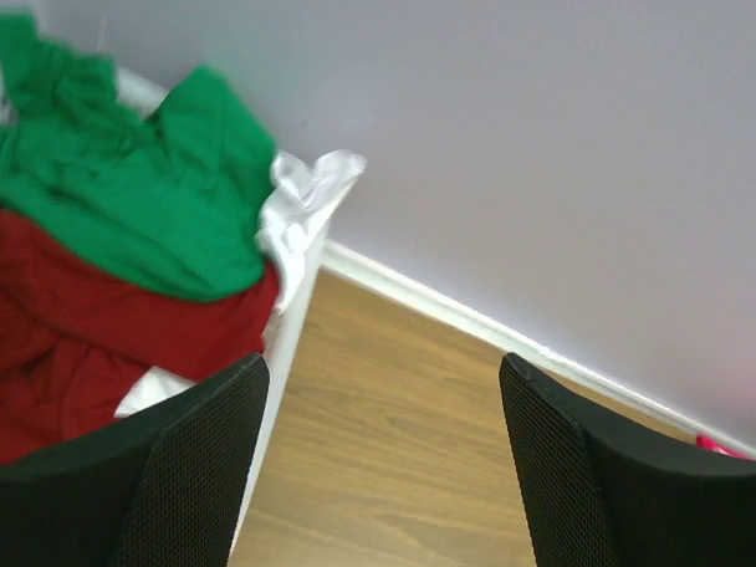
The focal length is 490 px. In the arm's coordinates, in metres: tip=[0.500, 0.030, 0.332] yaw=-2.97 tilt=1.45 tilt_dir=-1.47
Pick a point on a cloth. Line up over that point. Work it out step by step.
Cloth: pixel (156, 198)
Where the gripper would land: (195, 511)
Gap right in the image: about -0.087 m
Gap up in the image: about 0.179 m
Image right, in the arm's axes = (cos(yaw), sin(yaw)) = (cos(-2.97), sin(-2.97)) = (-0.985, -0.171)
Image up, in the arm's axes = (-sin(yaw), cos(yaw)) = (0.171, -0.985)
Move = gap right * image right + gap up * image up = -0.087 * (-0.985, -0.171) + 0.179 * (0.171, -0.985) = (0.116, -0.161) m
Target = tip + move = (0.500, 0.030) + (0.116, -0.161) = (0.616, -0.131) m
Distance to move = sqrt(0.116^2 + (-0.161)^2) = 0.198 m
Lined up already (within 0.02 m)? 0.198 >= 0.02, so no
